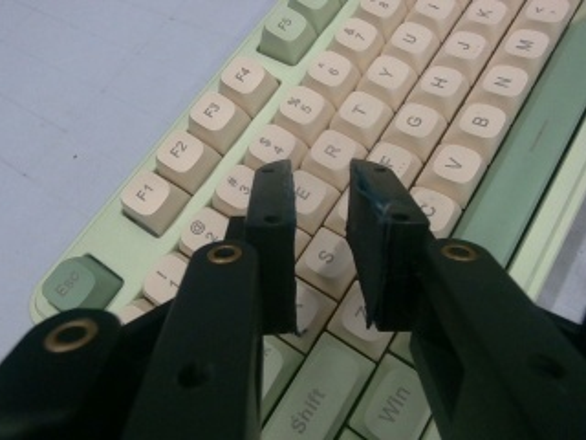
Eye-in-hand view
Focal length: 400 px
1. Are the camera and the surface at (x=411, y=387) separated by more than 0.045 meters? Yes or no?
yes
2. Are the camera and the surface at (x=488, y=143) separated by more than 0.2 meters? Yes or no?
no
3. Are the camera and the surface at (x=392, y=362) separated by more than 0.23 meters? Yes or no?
no
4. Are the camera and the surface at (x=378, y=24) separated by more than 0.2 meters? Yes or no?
no
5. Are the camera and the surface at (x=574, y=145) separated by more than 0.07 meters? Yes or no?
yes
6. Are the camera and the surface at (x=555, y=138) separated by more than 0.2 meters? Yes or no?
no
